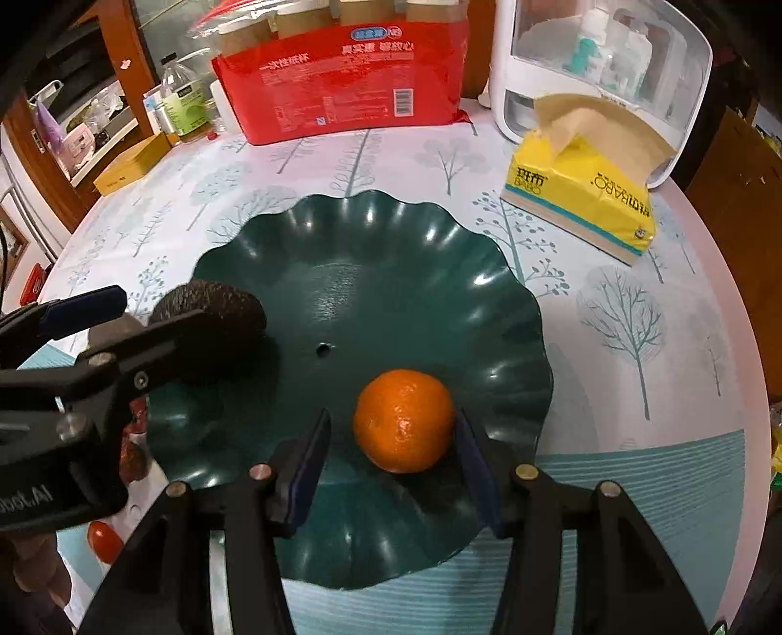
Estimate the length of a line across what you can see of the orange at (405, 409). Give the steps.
Real size ≈ 4.3 cm
Edge pixels: (394, 473), (412, 371)
Size in the image = sqrt((412 - 394)^2 + (473 - 371)^2) = 104 px
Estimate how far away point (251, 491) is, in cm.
6.6
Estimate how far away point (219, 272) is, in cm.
18.6
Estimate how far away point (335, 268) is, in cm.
19.5
